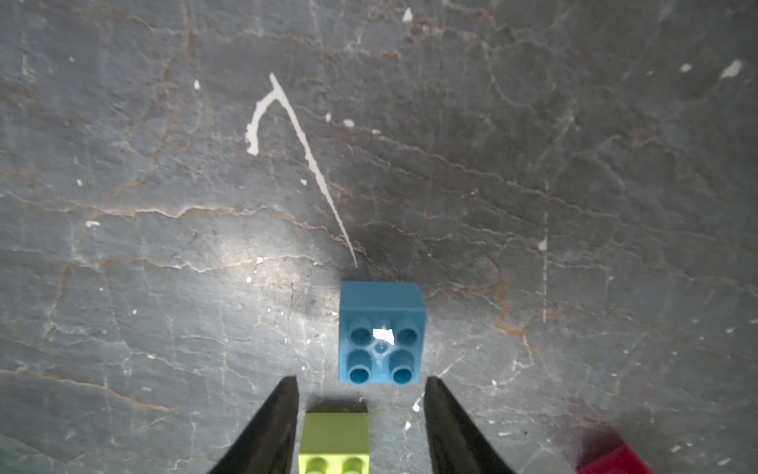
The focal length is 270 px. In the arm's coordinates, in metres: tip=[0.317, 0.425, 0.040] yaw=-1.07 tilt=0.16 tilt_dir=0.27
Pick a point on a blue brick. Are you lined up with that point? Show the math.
Blue brick: pixel (379, 332)
Spot straight below the gripper: (366, 378)
Offset right in the image ≈ 0.005 m
Offset up in the image ≈ 0.017 m
Image right, in the arm's axes = (cos(yaw), sin(yaw)) = (cos(-1.07), sin(-1.07)) = (0.480, -0.877)
Image up, in the arm's axes = (-sin(yaw), cos(yaw)) = (0.877, 0.480)
Move = offset right * image right + offset up * image up = 0.005 * (0.480, -0.877) + 0.017 * (0.877, 0.480) = (0.017, 0.004) m
Target = tip + move = (0.317, 0.425) + (0.017, 0.004) = (0.334, 0.429) m
Length of the move = sqrt(0.017^2 + 0.004^2) = 0.017 m
Lined up (within 0.02 m)? 0.017 < 0.02, so yes
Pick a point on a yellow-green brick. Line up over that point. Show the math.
Yellow-green brick: pixel (334, 443)
Spot straight below the gripper: (366, 378)
Offset right in the image ≈ -0.014 m
Offset up in the image ≈ -0.044 m
Image right, in the arm's axes = (cos(yaw), sin(yaw)) = (cos(-1.07), sin(-1.07)) = (0.480, -0.877)
Image up, in the arm's axes = (-sin(yaw), cos(yaw)) = (0.877, 0.480)
Move = offset right * image right + offset up * image up = -0.014 * (0.480, -0.877) + (-0.044) * (0.877, 0.480) = (-0.045, -0.009) m
Target = tip + move = (0.317, 0.425) + (-0.045, -0.009) = (0.272, 0.416) m
Length of the move = sqrt((-0.045)^2 + (-0.009)^2) = 0.046 m
Lined up to begin with (within 0.02 m)? 0.046 >= 0.02, so no
